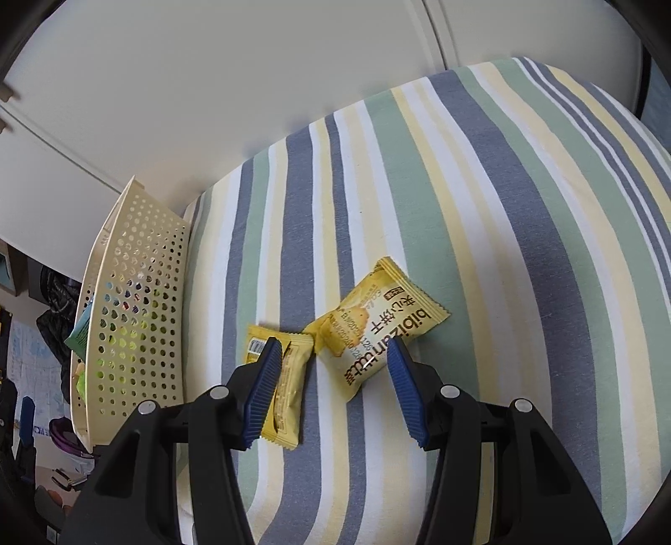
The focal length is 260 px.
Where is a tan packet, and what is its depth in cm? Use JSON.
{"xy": [385, 305], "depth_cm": 13.5}
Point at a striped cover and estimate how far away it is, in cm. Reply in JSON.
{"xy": [516, 192], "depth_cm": 13.1}
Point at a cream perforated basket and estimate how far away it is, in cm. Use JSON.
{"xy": [136, 267], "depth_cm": 19.6}
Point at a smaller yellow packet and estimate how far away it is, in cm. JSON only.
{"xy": [283, 419], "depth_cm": 13.8}
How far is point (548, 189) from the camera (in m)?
0.120
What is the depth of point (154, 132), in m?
0.211
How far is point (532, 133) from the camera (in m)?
0.135
